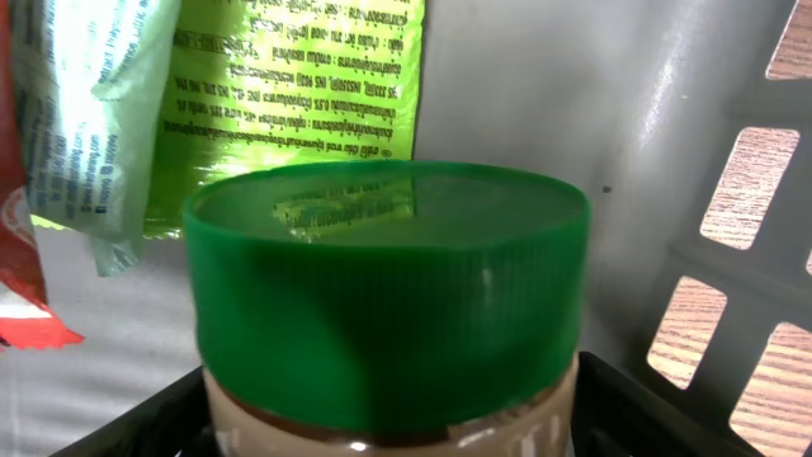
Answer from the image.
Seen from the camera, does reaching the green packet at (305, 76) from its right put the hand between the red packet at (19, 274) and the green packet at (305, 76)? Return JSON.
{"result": "no"}

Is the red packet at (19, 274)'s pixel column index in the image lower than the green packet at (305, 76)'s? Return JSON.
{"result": "yes"}

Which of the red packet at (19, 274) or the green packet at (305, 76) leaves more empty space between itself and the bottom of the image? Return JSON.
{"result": "the green packet"}

